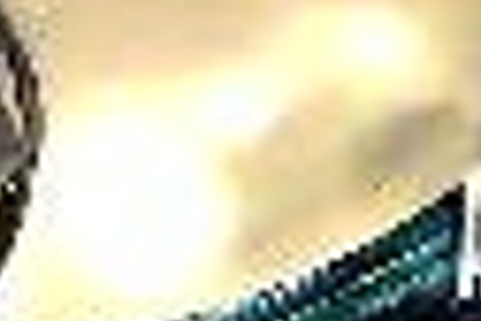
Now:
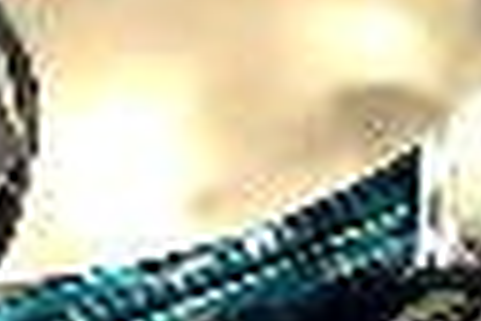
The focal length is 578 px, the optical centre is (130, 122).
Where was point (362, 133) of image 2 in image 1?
[406, 160]
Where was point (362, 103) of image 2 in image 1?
[406, 126]
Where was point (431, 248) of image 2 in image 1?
[477, 274]
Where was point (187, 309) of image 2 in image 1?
out of view
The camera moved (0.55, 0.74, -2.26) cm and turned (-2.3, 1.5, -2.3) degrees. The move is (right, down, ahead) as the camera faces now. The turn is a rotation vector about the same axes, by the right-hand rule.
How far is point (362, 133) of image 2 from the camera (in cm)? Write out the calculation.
In image 1: (406, 160)
Lens distortion: too large to triangulate
Estimated depth ≈ 27.3 cm
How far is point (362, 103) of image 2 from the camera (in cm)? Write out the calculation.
In image 1: (406, 126)
Lens distortion: too large to triangulate
Estimated depth ≈ 26.7 cm
